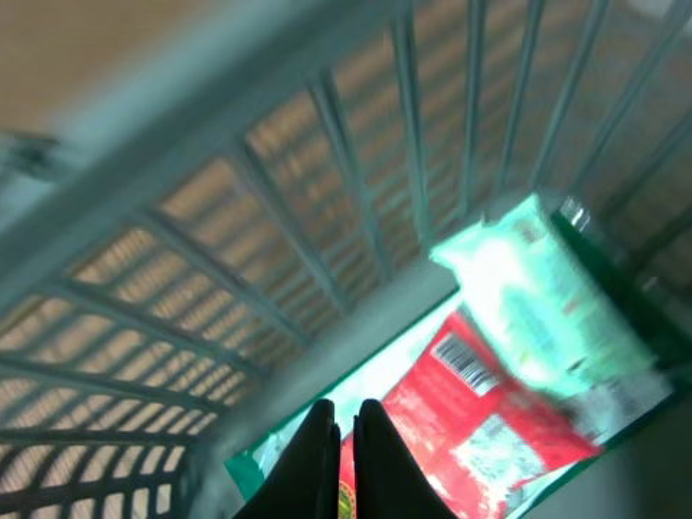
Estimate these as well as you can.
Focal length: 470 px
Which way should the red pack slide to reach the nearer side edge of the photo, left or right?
Right

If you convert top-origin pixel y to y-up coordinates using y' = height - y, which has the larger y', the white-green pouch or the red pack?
The white-green pouch

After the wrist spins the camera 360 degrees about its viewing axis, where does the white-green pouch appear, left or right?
Right

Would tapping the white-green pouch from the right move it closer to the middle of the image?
Yes

